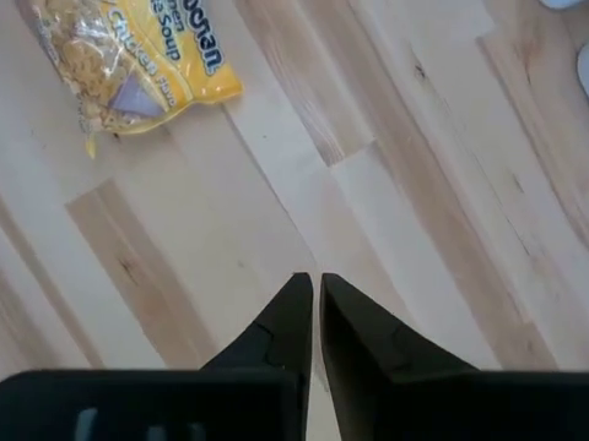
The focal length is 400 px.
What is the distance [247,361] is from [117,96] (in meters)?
0.229

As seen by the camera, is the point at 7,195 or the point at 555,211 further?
the point at 555,211

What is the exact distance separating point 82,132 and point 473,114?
0.953 feet

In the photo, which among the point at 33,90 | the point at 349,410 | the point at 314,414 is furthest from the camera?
the point at 314,414

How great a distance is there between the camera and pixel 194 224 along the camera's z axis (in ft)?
0.942

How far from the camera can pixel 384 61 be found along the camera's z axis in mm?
303

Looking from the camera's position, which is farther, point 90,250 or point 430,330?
point 430,330

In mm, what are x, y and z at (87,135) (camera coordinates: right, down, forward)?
(-145, -60, 274)

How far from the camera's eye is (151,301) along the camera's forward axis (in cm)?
28.5

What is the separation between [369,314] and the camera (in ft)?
0.261

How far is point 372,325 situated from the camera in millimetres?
75

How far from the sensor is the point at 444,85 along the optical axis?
31.0 centimetres

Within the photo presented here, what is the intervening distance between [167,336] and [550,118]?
1.124 feet

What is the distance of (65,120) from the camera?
0.272 metres

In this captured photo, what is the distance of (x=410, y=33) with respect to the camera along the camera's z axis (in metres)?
0.305

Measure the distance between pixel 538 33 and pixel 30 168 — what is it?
396 millimetres

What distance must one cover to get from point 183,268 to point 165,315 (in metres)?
0.036

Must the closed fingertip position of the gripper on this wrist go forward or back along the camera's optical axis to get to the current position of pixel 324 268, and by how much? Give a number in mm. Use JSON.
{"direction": "forward", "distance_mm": 192}

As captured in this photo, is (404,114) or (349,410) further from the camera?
(404,114)

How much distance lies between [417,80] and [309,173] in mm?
110

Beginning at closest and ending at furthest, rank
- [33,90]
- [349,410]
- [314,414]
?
[349,410], [33,90], [314,414]

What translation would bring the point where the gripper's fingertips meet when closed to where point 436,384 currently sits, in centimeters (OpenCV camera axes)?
(0.8, -0.1, -6.7)

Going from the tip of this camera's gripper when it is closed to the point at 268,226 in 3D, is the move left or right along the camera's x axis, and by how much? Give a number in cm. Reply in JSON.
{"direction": "left", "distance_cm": 2.7}

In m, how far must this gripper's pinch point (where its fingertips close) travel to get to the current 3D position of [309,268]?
0.191

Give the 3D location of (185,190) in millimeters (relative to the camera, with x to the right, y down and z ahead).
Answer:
(-78, -22, 285)

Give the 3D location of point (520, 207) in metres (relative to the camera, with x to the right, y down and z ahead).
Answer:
(0.180, -0.010, 0.323)

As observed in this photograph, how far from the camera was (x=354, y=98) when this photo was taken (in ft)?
0.985
